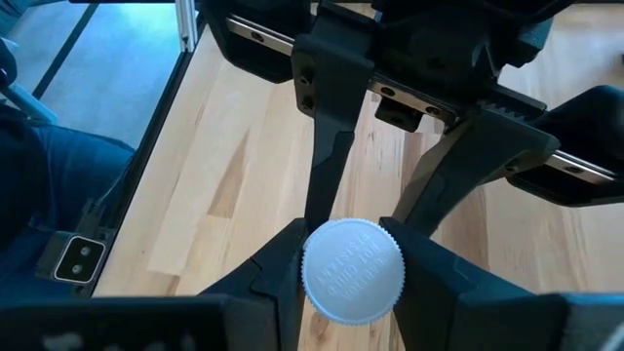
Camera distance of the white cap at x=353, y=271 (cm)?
8.2 cm
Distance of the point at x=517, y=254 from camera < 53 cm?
yes
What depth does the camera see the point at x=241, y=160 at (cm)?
38.7 cm
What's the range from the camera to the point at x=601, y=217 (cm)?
30.8 cm
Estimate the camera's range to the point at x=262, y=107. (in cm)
41.6 cm
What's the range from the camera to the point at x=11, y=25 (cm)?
200.7 cm
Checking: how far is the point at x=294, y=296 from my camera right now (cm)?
7.6 cm
